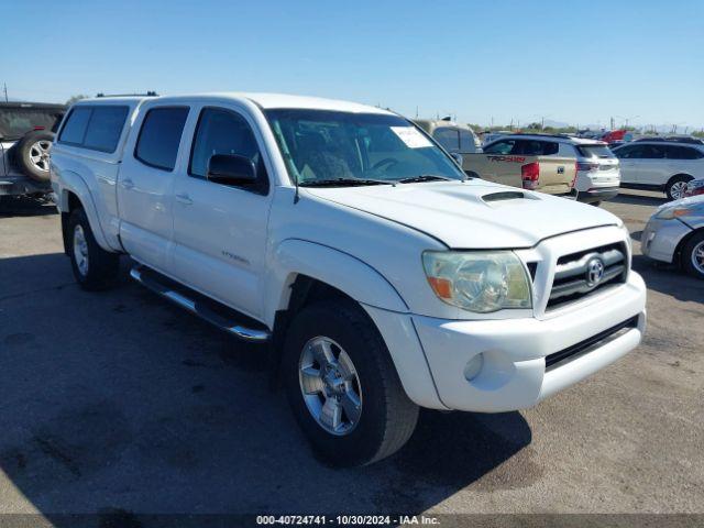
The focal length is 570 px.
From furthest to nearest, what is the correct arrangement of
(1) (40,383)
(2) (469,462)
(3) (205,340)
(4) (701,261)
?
(4) (701,261)
(3) (205,340)
(1) (40,383)
(2) (469,462)

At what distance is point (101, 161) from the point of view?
17.4ft

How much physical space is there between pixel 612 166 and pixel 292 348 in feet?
39.1

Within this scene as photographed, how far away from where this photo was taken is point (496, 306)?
2.55 meters

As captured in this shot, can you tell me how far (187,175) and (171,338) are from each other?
4.83ft

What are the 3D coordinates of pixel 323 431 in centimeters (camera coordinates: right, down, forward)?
(-15, 91, 306)

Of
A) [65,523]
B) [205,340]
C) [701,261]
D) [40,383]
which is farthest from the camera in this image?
[701,261]

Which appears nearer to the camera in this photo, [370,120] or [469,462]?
[469,462]

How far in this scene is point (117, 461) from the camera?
3.05 metres

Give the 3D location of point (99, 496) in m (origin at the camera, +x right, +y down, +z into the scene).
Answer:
(-1.23, 1.14, 2.77)

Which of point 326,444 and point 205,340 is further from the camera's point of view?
point 205,340

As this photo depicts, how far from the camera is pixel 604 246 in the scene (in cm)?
308

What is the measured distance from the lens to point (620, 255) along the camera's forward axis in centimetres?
323

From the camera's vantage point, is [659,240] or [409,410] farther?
[659,240]

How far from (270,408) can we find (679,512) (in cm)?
233

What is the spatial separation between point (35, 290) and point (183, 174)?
9.61 ft

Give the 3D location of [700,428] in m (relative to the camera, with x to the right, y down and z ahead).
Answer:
(2.20, 1.04, 3.57)

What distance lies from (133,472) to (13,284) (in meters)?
4.21

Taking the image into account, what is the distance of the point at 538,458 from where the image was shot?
3.22m

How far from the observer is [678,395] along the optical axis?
4.02 m

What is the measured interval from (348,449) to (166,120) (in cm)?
309

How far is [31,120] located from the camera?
10.5 meters

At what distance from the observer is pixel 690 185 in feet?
36.6
